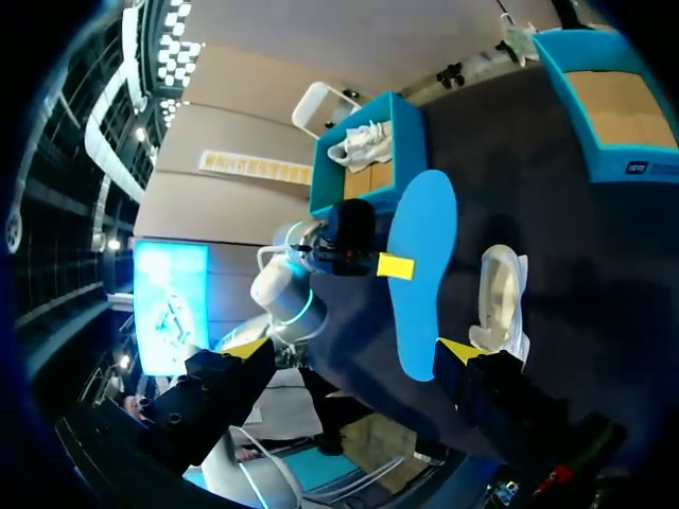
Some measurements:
What's the depth of the insole at (419, 271) in this frame?
Roughly 0.233 meters
What's nearer the camera in this picture, pixel (372, 86) or the shoe at (503, 297)?
The shoe at (503, 297)
How far are the insole at (419, 271) and the shoe at (503, 297) from each other?
Roughly 0.252 meters
In this picture, how far from the camera is pixel (303, 108)?
Roughly 1.384 meters
In three-dimensional space, how far apart are pixel (378, 231) and pixel (384, 135)?
Roughly 0.291 meters
